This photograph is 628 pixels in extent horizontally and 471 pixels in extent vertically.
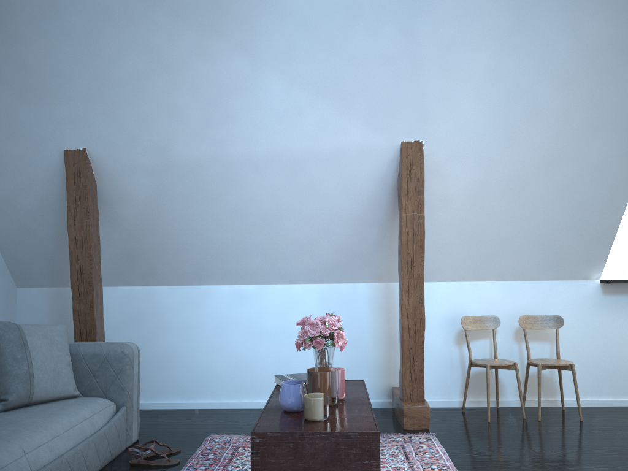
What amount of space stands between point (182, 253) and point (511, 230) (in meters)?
2.43

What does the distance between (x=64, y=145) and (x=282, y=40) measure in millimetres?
1617

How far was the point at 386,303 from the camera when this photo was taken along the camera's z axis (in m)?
4.22

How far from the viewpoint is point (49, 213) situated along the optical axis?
3903 mm

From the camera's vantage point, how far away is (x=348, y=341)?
4.21 m

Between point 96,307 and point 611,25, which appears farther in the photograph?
point 96,307

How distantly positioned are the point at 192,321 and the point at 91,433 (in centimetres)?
152

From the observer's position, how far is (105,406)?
10.1 feet

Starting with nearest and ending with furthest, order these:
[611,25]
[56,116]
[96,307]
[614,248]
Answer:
[611,25] < [56,116] < [96,307] < [614,248]

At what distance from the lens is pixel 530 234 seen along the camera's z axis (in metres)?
3.94

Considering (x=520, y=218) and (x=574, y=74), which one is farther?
(x=520, y=218)

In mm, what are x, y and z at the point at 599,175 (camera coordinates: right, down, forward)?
(1914, -401, 3646)

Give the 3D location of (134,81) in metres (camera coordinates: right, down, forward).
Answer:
(-1.09, -0.94, 3.32)

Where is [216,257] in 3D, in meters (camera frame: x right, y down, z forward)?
(-0.74, 0.16, 4.11)

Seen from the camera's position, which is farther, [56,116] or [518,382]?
[518,382]

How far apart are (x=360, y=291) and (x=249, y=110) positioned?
5.45ft

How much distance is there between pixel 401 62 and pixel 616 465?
8.17 feet

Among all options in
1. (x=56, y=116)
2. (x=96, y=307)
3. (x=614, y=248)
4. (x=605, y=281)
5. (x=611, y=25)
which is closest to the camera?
(x=611, y=25)

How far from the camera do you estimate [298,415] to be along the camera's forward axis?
201cm

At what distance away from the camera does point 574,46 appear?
315cm

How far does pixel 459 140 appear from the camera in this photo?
11.5 ft

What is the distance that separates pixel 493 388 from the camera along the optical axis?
415cm

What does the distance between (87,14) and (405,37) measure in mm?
1820
